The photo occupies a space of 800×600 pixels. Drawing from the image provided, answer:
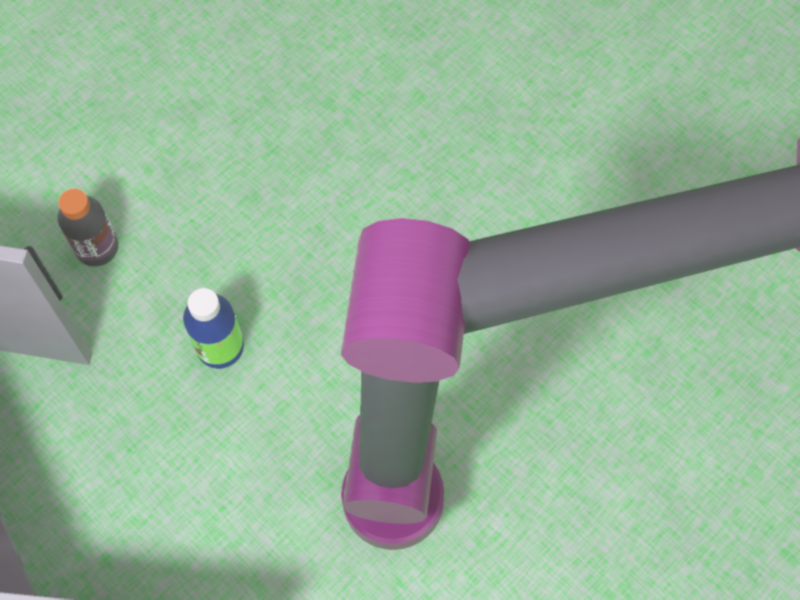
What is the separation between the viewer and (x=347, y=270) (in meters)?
1.506

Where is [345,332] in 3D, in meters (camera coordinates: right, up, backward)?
(-0.036, -0.021, -0.898)

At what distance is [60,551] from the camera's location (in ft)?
4.551

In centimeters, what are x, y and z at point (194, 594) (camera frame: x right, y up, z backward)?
(-20.7, -29.6, -136.7)

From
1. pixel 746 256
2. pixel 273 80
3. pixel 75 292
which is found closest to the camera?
pixel 746 256

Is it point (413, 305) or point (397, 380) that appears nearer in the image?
point (413, 305)

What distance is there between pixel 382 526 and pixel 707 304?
435 mm

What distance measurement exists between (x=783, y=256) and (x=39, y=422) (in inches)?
32.61

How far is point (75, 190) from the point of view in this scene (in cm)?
142.7

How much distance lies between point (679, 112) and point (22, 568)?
882 millimetres

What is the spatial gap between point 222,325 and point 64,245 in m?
0.258

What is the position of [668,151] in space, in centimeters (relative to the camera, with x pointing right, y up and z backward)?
(30.8, 17.0, -155.7)

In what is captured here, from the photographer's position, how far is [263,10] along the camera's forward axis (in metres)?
1.646

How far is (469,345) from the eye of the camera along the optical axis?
146.7 cm

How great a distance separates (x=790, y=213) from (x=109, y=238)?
778 millimetres

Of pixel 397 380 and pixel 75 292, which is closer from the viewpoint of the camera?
pixel 397 380

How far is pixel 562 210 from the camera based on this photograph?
5.018 ft

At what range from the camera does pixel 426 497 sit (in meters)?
1.271

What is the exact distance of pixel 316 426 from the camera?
1.434m

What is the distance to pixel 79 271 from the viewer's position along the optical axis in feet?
4.961

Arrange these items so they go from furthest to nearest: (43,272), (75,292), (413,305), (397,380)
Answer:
(75,292) → (43,272) → (397,380) → (413,305)

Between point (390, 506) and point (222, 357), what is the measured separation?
28.6cm
